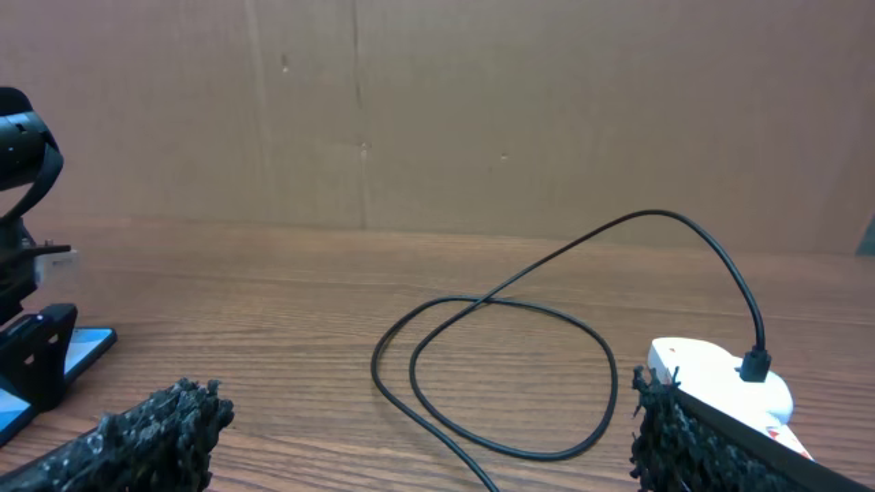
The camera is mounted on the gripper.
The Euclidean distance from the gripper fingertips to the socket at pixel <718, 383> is 26.9 cm.
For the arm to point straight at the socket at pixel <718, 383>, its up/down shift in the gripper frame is 12.8 cm down.
